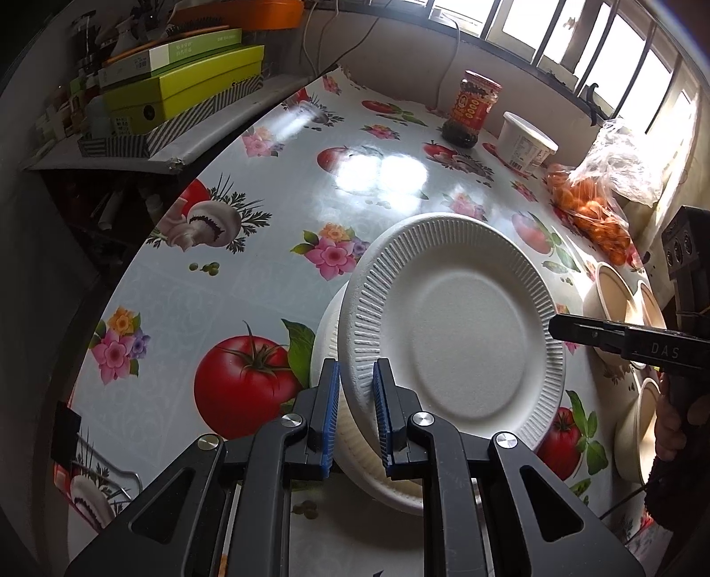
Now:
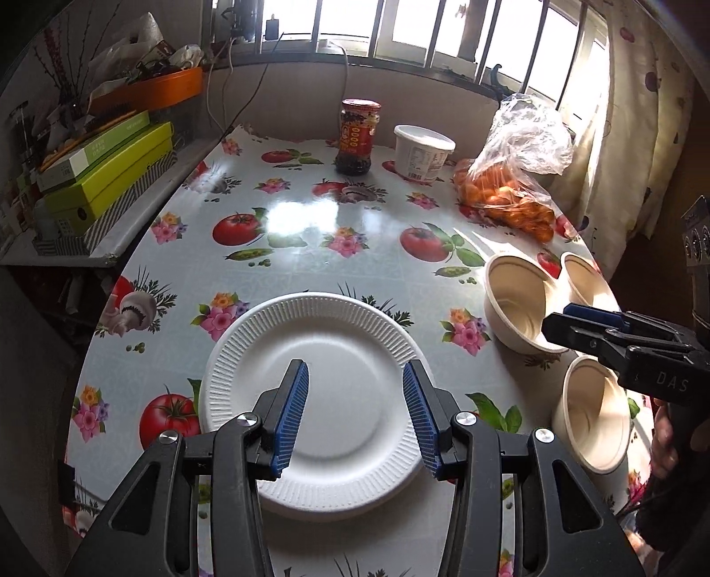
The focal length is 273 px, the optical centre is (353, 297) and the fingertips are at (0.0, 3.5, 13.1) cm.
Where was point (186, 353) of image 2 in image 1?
[281, 287]
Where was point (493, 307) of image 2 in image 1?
[603, 312]
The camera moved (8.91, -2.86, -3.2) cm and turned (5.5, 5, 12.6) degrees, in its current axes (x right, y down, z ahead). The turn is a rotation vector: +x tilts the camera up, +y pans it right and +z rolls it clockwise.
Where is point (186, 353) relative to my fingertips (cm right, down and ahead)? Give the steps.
Match in image 1: (281, 287)
Lens distortion: too large to triangulate
Depth by eye ≈ 21.3 cm
Right of the camera ≈ -15.3 cm
Down from the camera ≈ 5.2 cm
From the fingertips = (right, down, depth) - fingertips = (-15.3, 5.2, 21.3) - (0.0, 3.5, 13.1) = (-15.3, 1.7, 8.2) cm
Would closing now pinch that exact spot? no
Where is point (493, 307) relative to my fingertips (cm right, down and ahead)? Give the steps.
Match in image 1: (603, 312)
Lens distortion: too large to triangulate
Depth by eye ≈ 22.4 cm
Right of the camera ≈ 12.7 cm
Down from the camera ≈ 0.9 cm
From the fingertips = (right, down, depth) - fingertips = (12.7, 0.9, 22.4) - (0.0, 3.5, 13.1) = (12.7, -2.6, 9.3) cm
Would closing now pinch that exact spot? no
